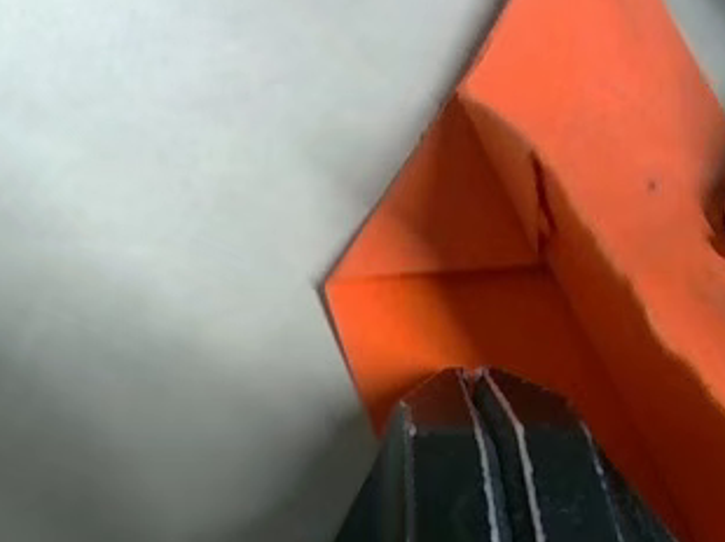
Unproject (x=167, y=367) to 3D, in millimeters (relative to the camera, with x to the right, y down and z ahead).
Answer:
(-19, 9, 89)

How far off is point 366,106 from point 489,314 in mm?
29

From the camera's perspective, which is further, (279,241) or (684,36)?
(684,36)

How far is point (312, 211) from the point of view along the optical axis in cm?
10.3

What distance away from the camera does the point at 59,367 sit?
3.34 inches

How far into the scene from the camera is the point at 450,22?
124 millimetres

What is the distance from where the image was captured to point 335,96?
11.2 centimetres

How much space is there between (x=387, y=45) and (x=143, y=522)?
0.221 feet

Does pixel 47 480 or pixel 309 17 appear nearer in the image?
pixel 47 480

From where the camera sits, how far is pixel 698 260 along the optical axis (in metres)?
0.116

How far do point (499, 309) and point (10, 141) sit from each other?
0.056 metres

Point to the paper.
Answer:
[681,323]

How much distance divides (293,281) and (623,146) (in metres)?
0.051

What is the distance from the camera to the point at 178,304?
93mm

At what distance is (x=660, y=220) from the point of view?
118mm

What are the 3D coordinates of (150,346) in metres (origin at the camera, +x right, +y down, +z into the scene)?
(-0.020, 0.007, 0.089)

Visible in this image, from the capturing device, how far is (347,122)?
0.111m
